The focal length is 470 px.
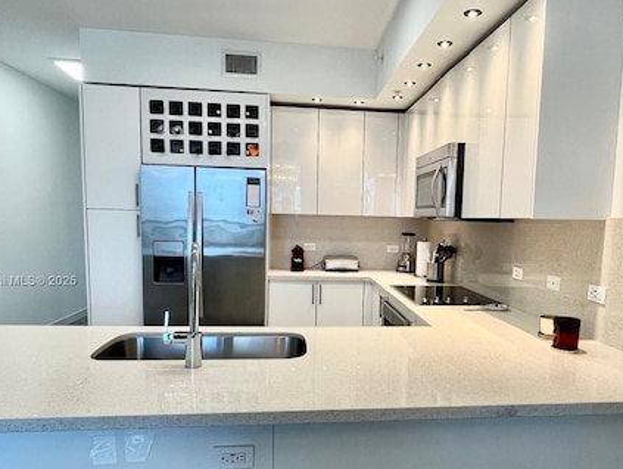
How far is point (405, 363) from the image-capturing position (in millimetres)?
1503

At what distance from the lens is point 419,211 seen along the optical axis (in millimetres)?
3110

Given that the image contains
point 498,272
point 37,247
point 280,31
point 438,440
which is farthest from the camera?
point 37,247

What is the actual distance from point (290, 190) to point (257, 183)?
46cm

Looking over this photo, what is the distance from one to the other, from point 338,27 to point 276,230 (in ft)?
5.87

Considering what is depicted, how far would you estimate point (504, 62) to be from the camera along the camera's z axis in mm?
2052

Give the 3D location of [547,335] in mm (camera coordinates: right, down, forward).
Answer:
(968, 412, 1809)

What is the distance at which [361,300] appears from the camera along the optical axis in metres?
3.74

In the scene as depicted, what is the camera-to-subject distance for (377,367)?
1.45 metres

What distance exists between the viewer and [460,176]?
8.26 ft

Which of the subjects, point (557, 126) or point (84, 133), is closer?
point (557, 126)

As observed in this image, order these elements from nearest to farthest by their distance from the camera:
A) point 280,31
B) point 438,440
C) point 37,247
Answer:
point 438,440
point 280,31
point 37,247

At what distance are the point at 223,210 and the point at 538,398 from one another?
2821 millimetres

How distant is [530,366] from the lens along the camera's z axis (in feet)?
4.80

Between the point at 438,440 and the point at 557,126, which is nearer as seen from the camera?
the point at 438,440

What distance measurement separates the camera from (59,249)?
5.81m

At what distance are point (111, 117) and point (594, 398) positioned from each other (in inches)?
140

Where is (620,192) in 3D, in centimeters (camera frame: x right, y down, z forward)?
(120, -16, 174)

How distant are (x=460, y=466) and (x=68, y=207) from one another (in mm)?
5861

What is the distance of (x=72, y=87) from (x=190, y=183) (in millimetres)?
2839

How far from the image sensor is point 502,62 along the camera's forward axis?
6.78ft

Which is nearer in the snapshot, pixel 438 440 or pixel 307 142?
pixel 438 440

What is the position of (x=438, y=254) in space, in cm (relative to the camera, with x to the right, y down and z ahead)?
(98, 16, 355)
